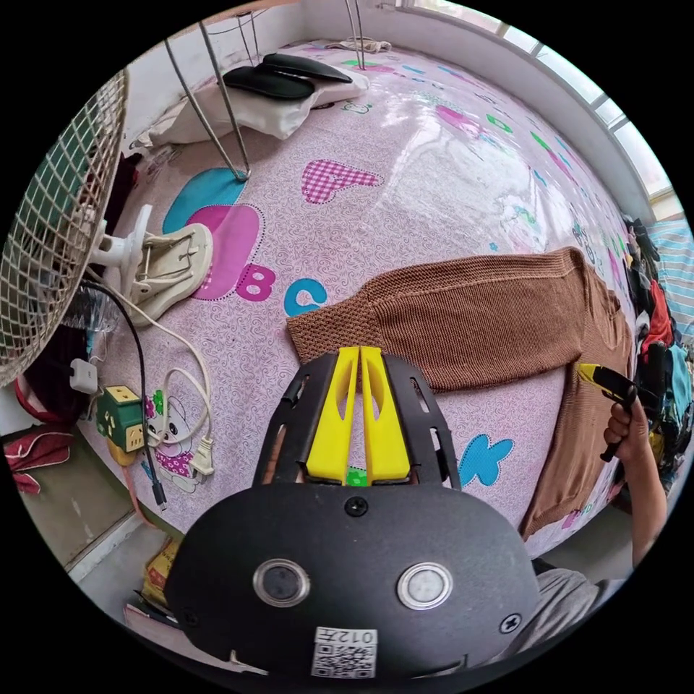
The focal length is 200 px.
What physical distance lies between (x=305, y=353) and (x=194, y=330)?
0.438 feet

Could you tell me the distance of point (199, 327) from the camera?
0.613 feet

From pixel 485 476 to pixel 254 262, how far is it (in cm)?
39.0

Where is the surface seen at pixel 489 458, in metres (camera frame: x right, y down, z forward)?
(0.186, 0.140, 0.206)

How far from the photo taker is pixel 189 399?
186 mm

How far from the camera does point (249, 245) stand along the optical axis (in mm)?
192

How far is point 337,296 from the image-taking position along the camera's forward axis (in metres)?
0.195

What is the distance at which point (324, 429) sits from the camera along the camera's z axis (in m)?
0.075

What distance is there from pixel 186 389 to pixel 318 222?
0.239 metres

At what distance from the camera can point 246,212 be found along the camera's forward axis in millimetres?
191

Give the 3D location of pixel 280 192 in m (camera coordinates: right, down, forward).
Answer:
(-0.083, -0.194, 0.194)

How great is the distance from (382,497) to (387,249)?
0.215 meters

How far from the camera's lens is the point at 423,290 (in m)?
0.197

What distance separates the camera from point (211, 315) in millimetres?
188

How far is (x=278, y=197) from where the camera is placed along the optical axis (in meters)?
0.193

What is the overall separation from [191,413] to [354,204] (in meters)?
0.305

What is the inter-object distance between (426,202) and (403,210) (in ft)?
0.123

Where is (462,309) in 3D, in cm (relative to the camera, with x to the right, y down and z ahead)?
(12.4, -4.7, 19.8)
